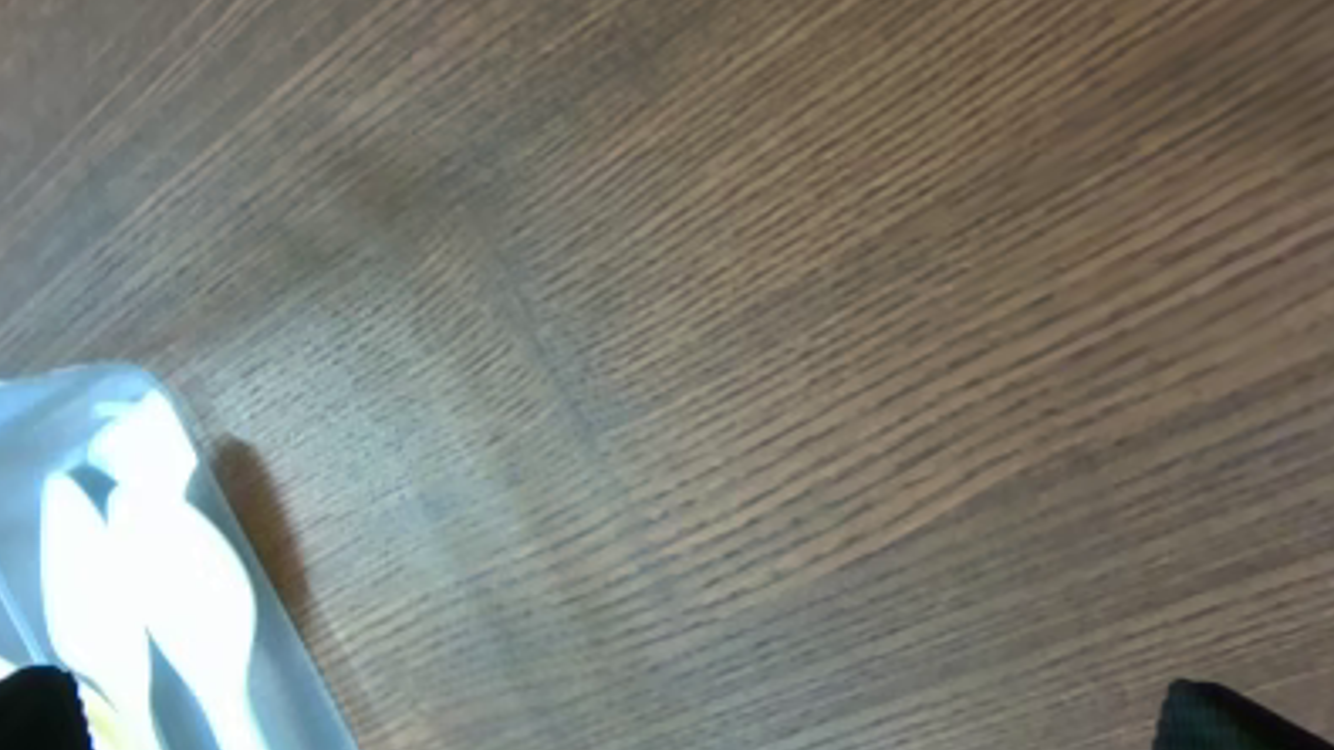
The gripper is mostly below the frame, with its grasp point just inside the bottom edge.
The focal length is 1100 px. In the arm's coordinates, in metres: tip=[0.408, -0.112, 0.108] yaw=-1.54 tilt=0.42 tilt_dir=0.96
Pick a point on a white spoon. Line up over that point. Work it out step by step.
White spoon: at (190, 582)
Spot straight below the gripper: (840, 406)
Error right in the picture ≈ -0.150 m
Error up in the picture ≈ -0.055 m
Picture right, in the arm's axes = (cos(yaw), sin(yaw)) = (cos(-1.54), sin(-1.54)) = (0.031, -1.000)
Picture up, in the arm's axes = (-sin(yaw), cos(yaw)) = (1.000, 0.031)
Move = error right * picture right + error up * picture up = -0.150 * (0.031, -1.000) + (-0.055) * (1.000, 0.031) = (-0.060, 0.148) m
New position = tip + move = (0.408, -0.112) + (-0.060, 0.148) = (0.348, 0.036) m
Length of the move = sqrt((-0.060)^2 + 0.148^2) = 0.160 m
Lined up before the move (within 0.02 m)? 0.160 >= 0.02, so no
